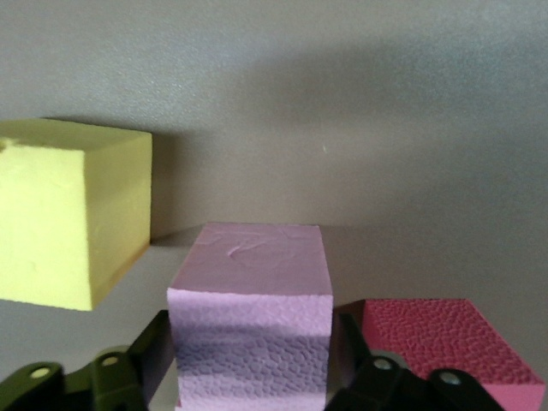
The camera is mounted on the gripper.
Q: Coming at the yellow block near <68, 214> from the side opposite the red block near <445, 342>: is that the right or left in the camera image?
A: left
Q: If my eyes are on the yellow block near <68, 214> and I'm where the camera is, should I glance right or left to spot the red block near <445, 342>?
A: right
